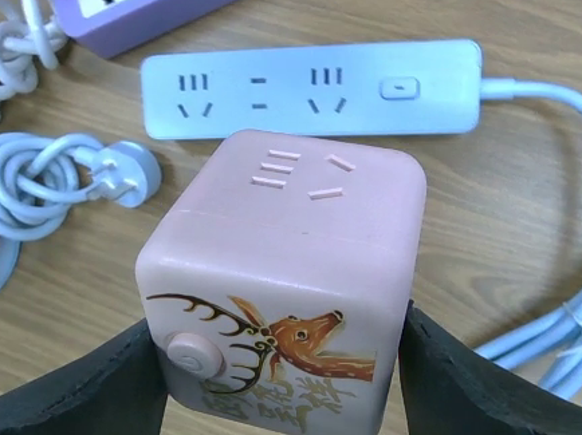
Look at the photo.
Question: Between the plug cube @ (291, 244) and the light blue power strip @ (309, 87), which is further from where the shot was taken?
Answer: The light blue power strip

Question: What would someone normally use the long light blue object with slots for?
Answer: Plugging in electrical devices

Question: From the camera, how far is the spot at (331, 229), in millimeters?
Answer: 111 mm

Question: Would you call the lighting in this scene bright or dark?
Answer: Bright

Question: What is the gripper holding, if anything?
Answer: A pale cube with socket slots

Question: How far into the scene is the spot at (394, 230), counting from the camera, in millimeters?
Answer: 111 mm

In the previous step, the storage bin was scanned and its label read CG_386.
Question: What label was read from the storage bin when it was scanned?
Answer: CG_386

